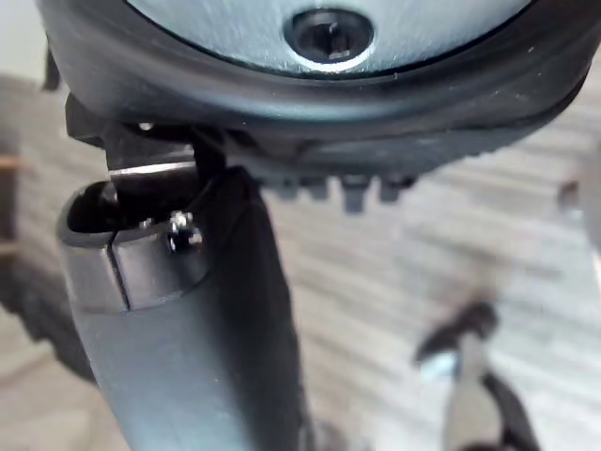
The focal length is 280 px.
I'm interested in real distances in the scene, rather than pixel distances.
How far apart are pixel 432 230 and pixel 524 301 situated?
9.12 inches

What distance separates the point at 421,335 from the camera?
2.258ft

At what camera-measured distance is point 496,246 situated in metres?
0.60

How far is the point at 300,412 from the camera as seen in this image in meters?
0.08

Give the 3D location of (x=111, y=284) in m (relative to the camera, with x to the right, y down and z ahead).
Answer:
(-0.034, 0.009, 0.049)

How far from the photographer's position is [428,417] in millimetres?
705

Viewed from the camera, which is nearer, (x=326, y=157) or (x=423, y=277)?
(x=326, y=157)

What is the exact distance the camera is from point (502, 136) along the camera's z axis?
66mm

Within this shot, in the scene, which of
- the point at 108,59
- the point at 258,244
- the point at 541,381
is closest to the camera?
the point at 108,59

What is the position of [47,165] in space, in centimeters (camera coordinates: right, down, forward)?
(-103.6, -25.5, 112.4)

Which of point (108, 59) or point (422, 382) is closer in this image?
point (108, 59)

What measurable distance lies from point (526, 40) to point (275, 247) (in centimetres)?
6.4

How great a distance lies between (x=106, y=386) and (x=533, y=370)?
798 millimetres

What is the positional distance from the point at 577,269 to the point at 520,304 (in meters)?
0.12

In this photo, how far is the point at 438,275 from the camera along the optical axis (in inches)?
25.83

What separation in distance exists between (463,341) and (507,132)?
715 mm

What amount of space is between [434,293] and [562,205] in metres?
0.30

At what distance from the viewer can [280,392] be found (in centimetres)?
7.0

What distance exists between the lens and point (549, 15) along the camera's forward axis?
1.71 inches

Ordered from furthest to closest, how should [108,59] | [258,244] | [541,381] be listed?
[541,381], [258,244], [108,59]

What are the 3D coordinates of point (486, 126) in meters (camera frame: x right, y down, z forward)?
(0.039, -0.022, 0.061)

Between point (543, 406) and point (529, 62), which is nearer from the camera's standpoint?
point (529, 62)

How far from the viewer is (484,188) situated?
0.60 m
